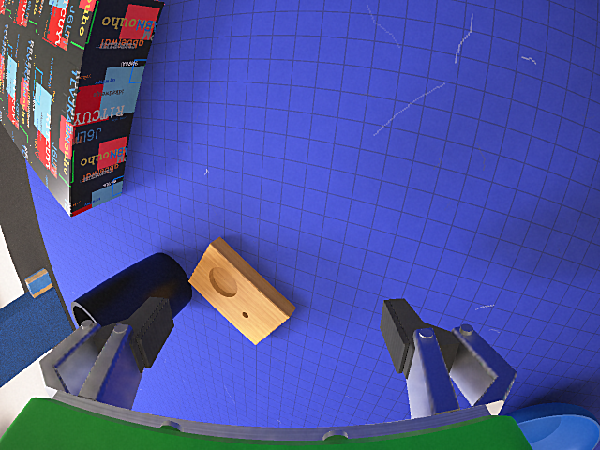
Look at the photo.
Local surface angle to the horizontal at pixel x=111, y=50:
90°
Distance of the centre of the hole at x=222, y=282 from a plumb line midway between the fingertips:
0.06 m
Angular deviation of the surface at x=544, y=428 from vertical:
90°
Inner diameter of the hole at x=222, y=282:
0.02 m
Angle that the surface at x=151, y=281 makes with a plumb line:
3°
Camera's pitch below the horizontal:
57°
